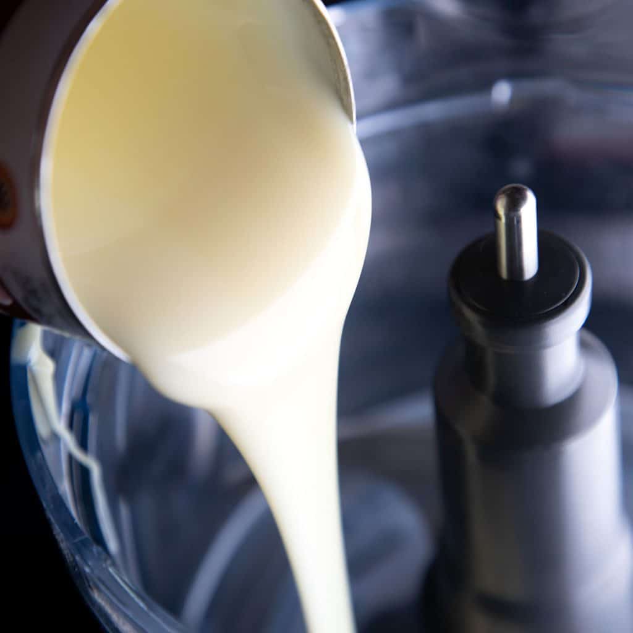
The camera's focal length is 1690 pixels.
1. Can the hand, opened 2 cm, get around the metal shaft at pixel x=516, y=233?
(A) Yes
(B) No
A
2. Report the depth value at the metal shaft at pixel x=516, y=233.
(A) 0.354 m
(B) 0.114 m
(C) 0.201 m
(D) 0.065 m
A
